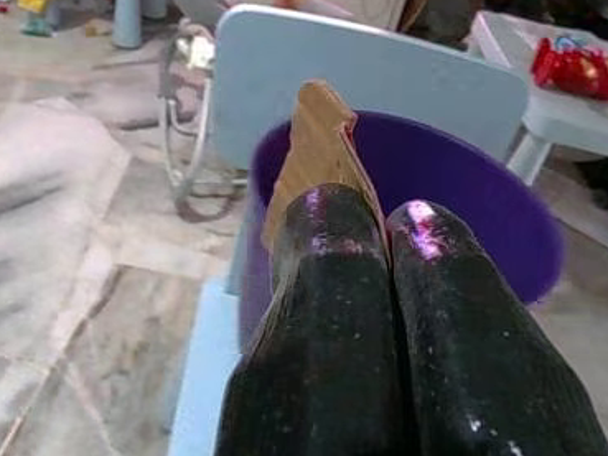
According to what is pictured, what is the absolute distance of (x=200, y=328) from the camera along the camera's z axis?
2.628 feet

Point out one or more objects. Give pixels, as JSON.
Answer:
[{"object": "thin tan scrap", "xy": [312, 148]}]

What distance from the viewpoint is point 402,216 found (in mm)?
91

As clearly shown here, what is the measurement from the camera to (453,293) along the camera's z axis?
6.9 cm

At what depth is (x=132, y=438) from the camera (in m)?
0.988

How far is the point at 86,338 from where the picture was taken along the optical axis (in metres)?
1.096

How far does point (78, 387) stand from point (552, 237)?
0.751 metres

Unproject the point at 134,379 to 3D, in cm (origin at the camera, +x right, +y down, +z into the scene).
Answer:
(-26.0, 23.0, 106.1)

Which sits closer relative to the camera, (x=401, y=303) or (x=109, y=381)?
(x=401, y=303)

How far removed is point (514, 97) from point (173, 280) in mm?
719

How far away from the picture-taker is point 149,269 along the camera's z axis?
1240mm

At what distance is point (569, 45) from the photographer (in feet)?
3.929

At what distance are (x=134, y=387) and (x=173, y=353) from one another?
0.290 feet

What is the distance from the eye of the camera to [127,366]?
1.076m

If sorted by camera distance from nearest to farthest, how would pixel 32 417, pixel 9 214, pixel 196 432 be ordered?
pixel 196 432 → pixel 32 417 → pixel 9 214

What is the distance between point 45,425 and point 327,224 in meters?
1.002

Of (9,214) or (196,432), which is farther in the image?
(9,214)

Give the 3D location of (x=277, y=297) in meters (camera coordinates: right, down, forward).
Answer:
(-0.003, 0.008, 0.077)
